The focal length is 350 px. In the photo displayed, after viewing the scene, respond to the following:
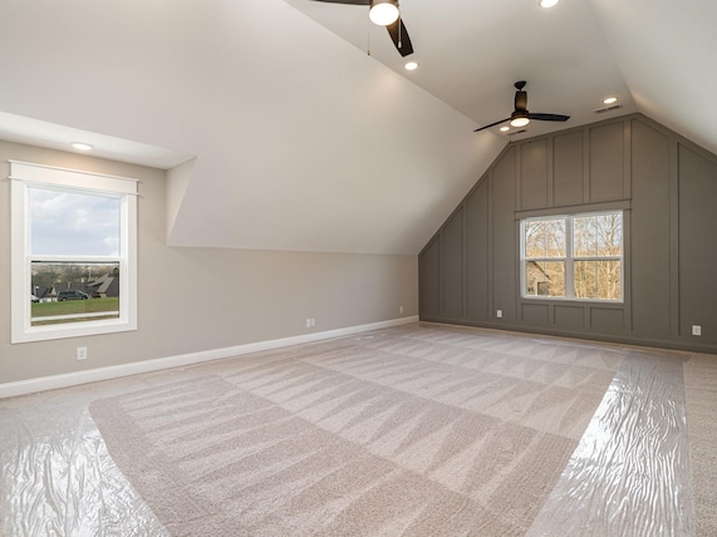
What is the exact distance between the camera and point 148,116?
10.1 ft

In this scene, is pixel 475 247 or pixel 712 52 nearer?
pixel 712 52

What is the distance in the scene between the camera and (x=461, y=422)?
8.55 feet

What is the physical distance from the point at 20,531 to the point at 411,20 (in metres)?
4.09

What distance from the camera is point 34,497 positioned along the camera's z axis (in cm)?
181

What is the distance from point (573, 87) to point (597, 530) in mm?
4569

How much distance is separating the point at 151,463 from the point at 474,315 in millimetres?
5696

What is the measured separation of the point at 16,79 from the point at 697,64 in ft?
16.3

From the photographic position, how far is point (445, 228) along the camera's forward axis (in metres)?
7.06

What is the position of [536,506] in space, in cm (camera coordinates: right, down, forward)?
(88, 117, 167)

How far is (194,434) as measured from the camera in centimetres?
245

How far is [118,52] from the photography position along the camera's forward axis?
2.56 m

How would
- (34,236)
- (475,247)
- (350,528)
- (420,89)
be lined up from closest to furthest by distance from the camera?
(350,528) < (34,236) < (420,89) < (475,247)

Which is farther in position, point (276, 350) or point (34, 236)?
point (276, 350)

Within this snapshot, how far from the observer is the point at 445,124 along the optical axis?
4.88 meters

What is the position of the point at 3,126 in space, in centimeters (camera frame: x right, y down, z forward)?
(-290, -117, 292)

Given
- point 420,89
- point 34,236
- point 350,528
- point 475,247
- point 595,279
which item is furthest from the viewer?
point 475,247

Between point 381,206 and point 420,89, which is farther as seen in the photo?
point 381,206

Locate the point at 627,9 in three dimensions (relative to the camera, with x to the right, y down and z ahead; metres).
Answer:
(1.96, -1.89, 2.47)

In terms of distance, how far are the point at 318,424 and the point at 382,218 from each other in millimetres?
3900

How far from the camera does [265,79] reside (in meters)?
3.16

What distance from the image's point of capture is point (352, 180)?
480cm

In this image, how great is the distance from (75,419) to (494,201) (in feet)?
21.0
